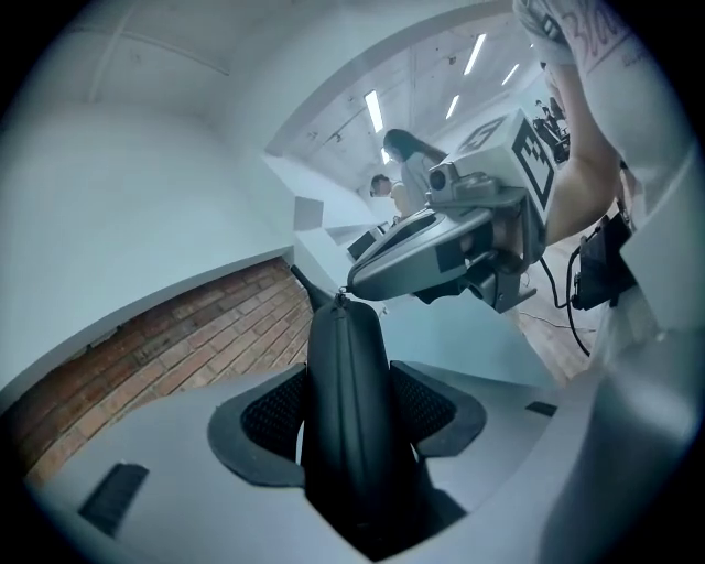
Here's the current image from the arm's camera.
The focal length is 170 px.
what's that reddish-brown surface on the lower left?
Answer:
it's a brick wall.
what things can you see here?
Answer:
black zip-up case, grippers, brick wall, people, ceiling lights
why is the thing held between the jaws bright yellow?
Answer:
it's black, not yellow
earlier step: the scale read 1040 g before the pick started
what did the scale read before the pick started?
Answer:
the scale read 1040 g.
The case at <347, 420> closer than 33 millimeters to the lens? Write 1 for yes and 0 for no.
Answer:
0
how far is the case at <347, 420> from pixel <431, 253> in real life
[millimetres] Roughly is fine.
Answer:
93 millimeters
